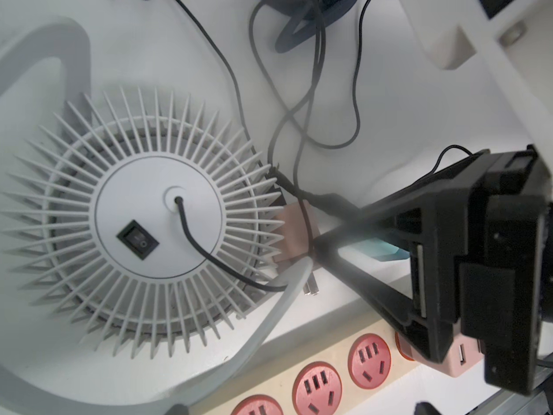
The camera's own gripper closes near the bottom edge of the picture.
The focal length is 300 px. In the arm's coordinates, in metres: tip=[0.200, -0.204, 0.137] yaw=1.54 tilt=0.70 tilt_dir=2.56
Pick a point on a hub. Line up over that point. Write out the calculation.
Hub: pixel (157, 230)
Where the gripper would land: (228, 341)
Gap right in the image ≈ -0.047 m
Gap up in the image ≈ 0.063 m
Image right, in the arm's axes = (cos(yaw), sin(yaw)) = (cos(1.54), sin(1.54)) = (0.031, 1.000)
Image up, in the arm's axes = (-sin(yaw), cos(yaw)) = (-1.000, 0.031)
Move = gap right * image right + gap up * image up = -0.047 * (0.031, 1.000) + 0.063 * (-1.000, 0.031) = (-0.064, -0.045) m
Target = tip + move = (0.200, -0.204) + (-0.064, -0.045) = (0.136, -0.249) m
Distance to move = sqrt((-0.064)^2 + (-0.045)^2) = 0.078 m
Lined up before moving (within 0.02 m)? 0.078 >= 0.02, so no
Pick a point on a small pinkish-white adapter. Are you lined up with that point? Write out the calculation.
Small pinkish-white adapter: pixel (458, 359)
Where the gripper would land: (228, 341)
Gap right in the image ≈ 0.129 m
Gap up in the image ≈ -0.006 m
Image right, in the arm's axes = (cos(yaw), sin(yaw)) = (cos(1.54), sin(1.54)) = (0.031, 1.000)
Image up, in the arm's axes = (-sin(yaw), cos(yaw)) = (-1.000, 0.031)
Move = gap right * image right + gap up * image up = 0.129 * (0.031, 1.000) + (-0.006) * (-1.000, 0.031) = (0.010, 0.129) m
Target = tip + move = (0.200, -0.204) + (0.010, 0.129) = (0.210, -0.075) m
Distance to move = sqrt(0.010^2 + 0.129^2) = 0.129 m
Lined up (within 0.02 m)? 0.129 >= 0.02, so no
